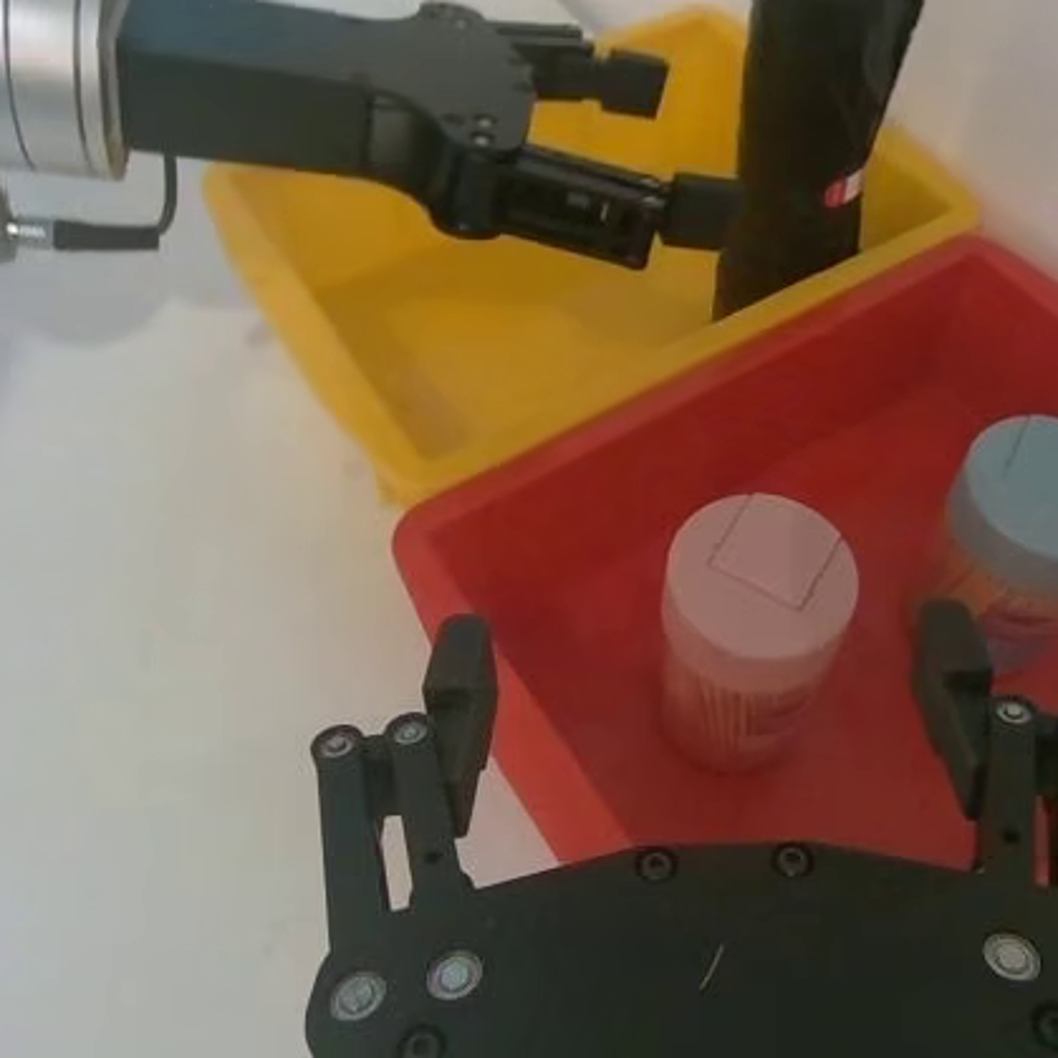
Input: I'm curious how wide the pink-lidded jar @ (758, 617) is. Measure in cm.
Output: 4.5
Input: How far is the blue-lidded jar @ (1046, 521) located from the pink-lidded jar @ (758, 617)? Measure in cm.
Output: 8.6
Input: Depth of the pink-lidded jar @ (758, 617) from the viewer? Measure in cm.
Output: 24.6
